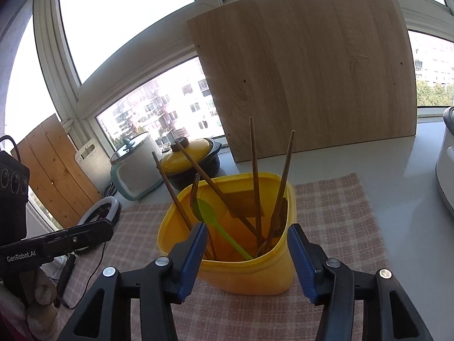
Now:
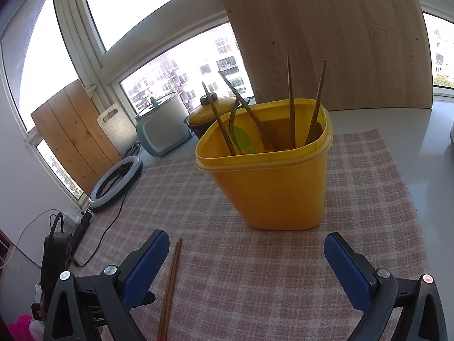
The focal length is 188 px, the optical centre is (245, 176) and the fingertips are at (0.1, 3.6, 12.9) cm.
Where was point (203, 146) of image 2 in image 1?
[165, 230]
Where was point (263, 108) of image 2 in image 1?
[226, 181]
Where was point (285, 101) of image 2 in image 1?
[248, 174]
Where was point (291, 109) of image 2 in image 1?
[255, 184]
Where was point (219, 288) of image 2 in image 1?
out of view
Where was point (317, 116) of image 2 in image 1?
[282, 197]
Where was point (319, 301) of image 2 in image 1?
out of view
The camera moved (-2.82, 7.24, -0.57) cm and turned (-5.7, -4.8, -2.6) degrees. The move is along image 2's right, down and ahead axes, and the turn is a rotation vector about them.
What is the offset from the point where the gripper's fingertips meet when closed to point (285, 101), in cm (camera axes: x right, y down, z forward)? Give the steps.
Match in image 1: (248, 174)
Lens distortion: too large to triangulate
Estimated depth ≈ 22.3 cm
Right of the camera ≈ 5.2 cm
Down from the camera ≈ -9.6 cm
Offset = (right, down, depth) − fingertips = (5.2, -9.6, 22.3) − (0.1, 3.6, 12.9) = (5.1, -13.2, 9.4) cm
Would closing now pinch that exact spot? no
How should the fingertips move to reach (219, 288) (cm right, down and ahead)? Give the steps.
Match in image 1: out of view, so can't triangulate
Estimated depth ≈ 21.7 cm
Right of the camera ≈ -3.5 cm
Down from the camera ≈ 15.0 cm
Offset = (right, down, depth) − fingertips = (-3.5, 15.0, 21.7) − (0.1, 3.6, 12.9) = (-3.6, 11.4, 8.8) cm
Would closing now pinch that exact spot? no
